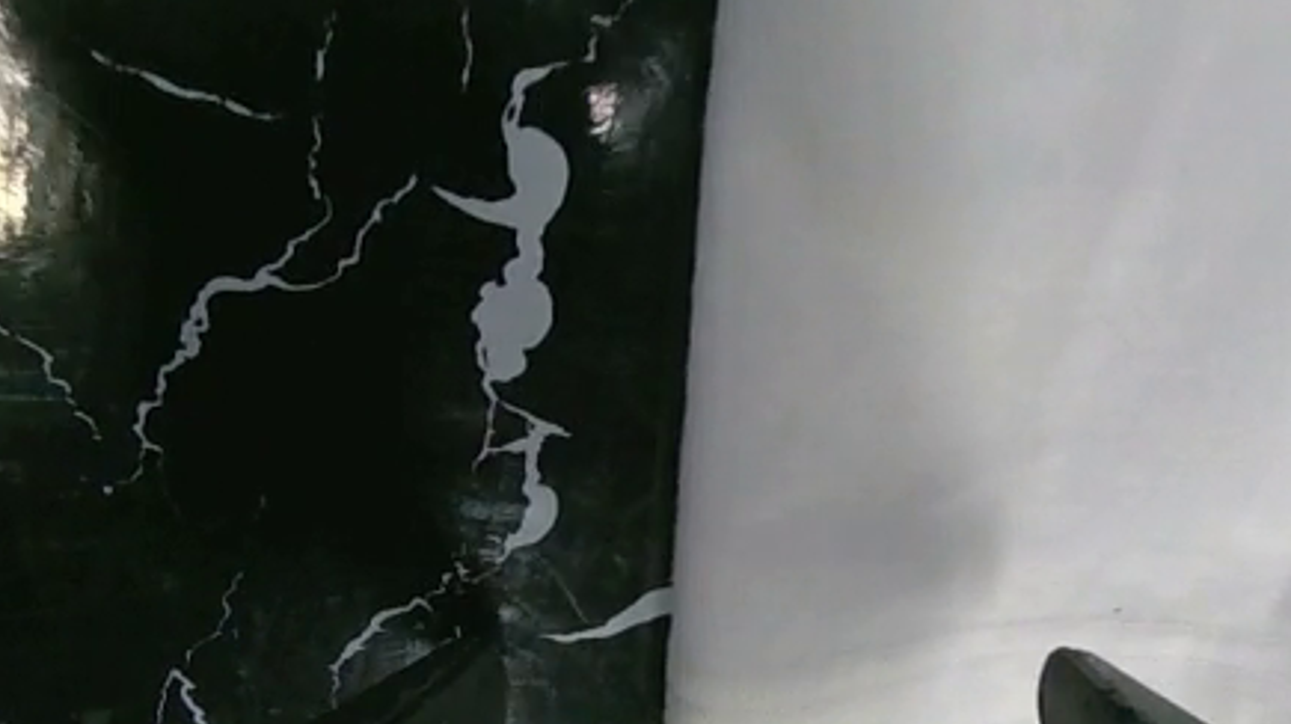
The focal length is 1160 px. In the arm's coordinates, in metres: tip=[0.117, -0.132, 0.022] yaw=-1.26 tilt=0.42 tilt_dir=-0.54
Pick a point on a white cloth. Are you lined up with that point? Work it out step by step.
White cloth: pixel (1212, 289)
Spot straight below the gripper: (747, 631)
Offset right in the picture ≈ 0.064 m
Offset up in the picture ≈ 0.041 m
Picture right, in the arm's axes = (cos(yaw), sin(yaw)) = (cos(-1.26), sin(-1.26)) = (0.306, -0.952)
Picture up, in the arm's axes = (-sin(yaw), cos(yaw)) = (0.952, 0.306)
Move = offset right × picture right + offset up × picture up = 0.064 × (0.306, -0.952) + 0.041 × (0.952, 0.306) = (0.059, -0.048) m
New position = tip + move = (0.117, -0.132) + (0.059, -0.048) = (0.176, -0.180) m
Distance to move = √(0.059² + (-0.048)²) = 0.076 m
Lined up (within 0.02 m)? 0.076 ≥ 0.02, so no
